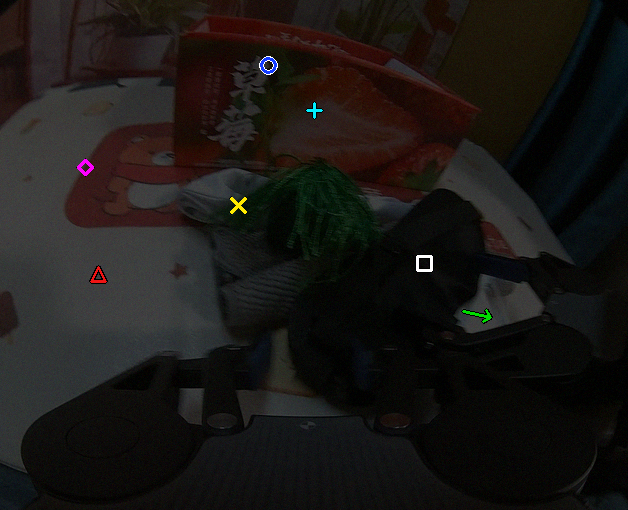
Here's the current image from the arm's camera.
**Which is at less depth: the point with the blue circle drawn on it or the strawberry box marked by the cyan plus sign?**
point with the blue circle drawn on it

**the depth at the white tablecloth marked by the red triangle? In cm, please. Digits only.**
16.1

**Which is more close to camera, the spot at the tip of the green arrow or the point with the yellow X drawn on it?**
point with the yellow X drawn on it

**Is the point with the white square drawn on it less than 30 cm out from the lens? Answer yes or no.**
yes

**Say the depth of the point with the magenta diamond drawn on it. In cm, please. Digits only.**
21.7

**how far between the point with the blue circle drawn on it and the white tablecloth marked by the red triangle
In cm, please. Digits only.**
19.8

